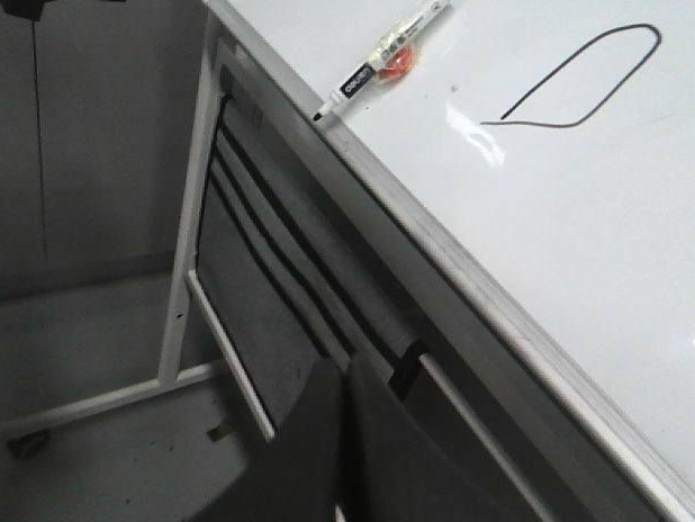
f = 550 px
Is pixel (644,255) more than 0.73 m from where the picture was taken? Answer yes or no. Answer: no
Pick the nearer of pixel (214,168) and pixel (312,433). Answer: pixel (312,433)
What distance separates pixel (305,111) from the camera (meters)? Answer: 0.458 m
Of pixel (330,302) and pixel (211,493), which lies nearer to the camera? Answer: pixel (330,302)
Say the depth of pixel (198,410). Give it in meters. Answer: 1.192 m
